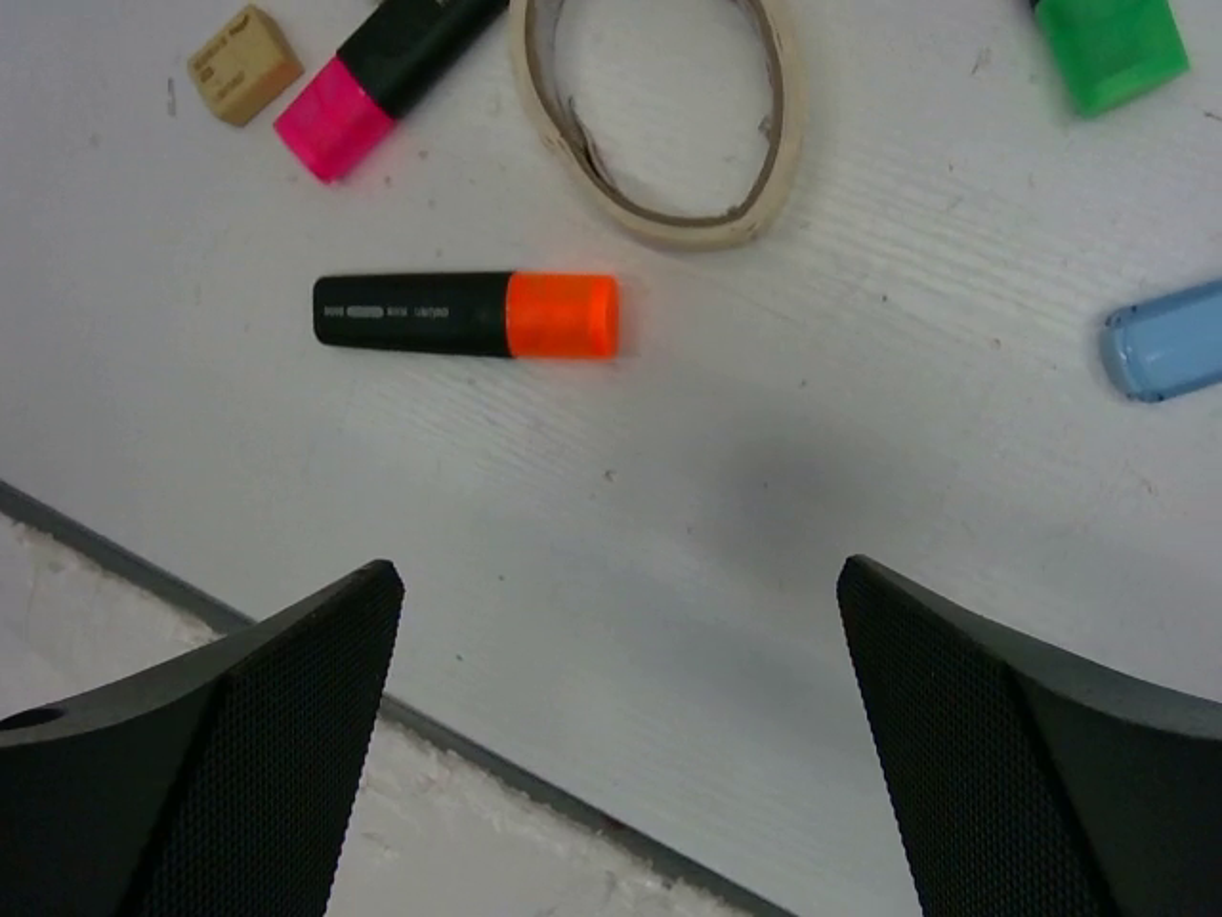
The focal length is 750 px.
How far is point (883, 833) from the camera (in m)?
0.245
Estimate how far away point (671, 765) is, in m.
0.259
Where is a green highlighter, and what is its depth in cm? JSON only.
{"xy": [1117, 48], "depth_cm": 18.5}
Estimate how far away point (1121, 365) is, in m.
0.200
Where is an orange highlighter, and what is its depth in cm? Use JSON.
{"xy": [503, 314], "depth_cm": 23.2}
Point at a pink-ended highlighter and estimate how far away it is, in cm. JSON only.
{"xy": [409, 42], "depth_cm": 22.8}
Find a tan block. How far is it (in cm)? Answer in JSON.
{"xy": [243, 67], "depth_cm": 24.5}
